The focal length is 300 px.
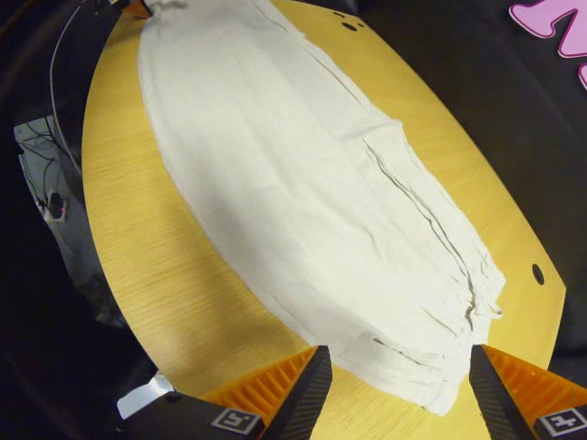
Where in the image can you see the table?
[139, 253]

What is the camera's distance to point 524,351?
0.300 meters

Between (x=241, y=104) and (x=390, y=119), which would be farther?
(x=390, y=119)

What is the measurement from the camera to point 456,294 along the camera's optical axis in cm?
31.0

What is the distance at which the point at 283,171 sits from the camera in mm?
303

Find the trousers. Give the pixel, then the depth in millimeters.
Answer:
(311, 189), 308 millimeters

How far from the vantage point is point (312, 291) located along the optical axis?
9.90 inches

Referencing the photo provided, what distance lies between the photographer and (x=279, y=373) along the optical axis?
0.386 ft

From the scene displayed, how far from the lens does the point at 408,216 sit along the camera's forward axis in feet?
1.166

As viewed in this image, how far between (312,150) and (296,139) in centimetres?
2.4

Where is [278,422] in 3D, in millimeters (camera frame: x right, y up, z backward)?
(-14, -77, -78)

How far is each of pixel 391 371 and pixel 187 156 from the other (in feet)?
0.991

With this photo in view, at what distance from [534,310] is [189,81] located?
2.284 ft

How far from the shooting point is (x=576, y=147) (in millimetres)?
369

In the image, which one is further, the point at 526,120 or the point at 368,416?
the point at 526,120

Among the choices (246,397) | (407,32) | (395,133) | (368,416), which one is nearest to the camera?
(246,397)

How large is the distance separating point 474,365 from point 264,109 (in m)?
0.356

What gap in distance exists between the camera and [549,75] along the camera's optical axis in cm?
34.9

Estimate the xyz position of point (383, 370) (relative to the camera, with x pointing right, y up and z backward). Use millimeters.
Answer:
(72, -162, -230)
